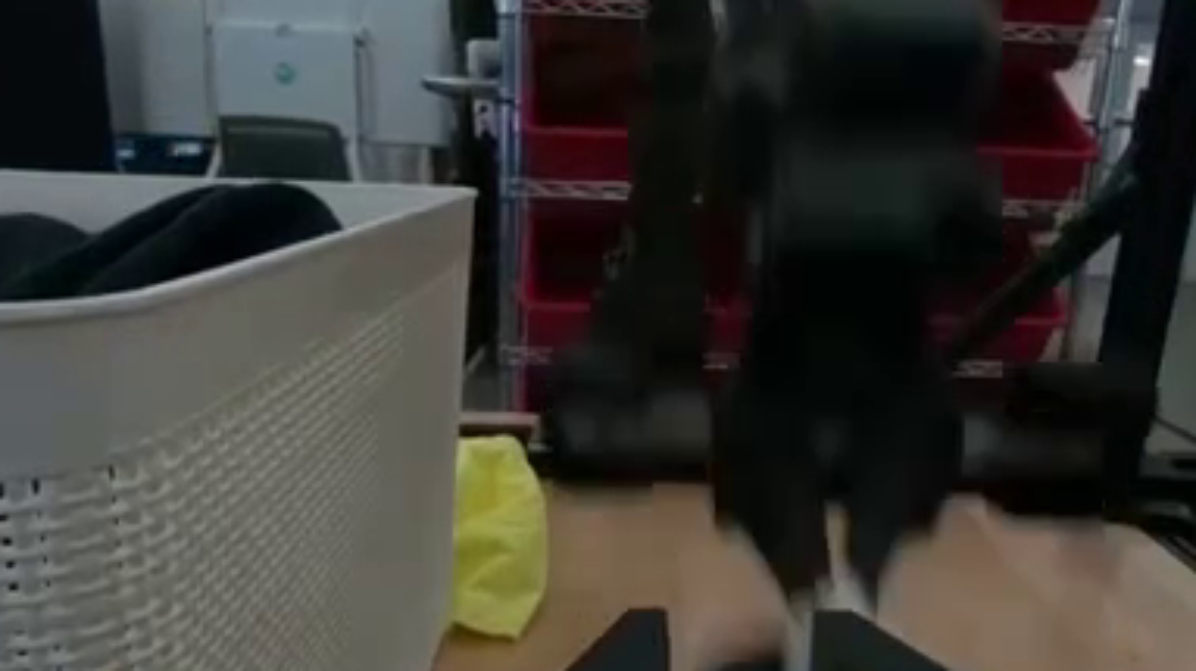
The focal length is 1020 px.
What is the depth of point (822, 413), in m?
0.31
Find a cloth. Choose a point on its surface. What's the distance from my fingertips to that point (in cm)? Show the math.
Where the fingertips would meet: at (753, 660), depth ≈ 11.0 cm
Cloth: at (504, 510), depth ≈ 57.1 cm
Forward = object depth - fingertip depth = 57.1 - 11.0 = 46.1 cm
Right of the fingertips ≈ -9.8 cm
Down from the fingertips ≈ -0.4 cm
Total distance = √(forward² + right² + down²) = √(46.1² + (-9.8)² + (-0.4)²) = 47.1 cm
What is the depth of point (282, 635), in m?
0.25
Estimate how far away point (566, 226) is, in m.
2.22
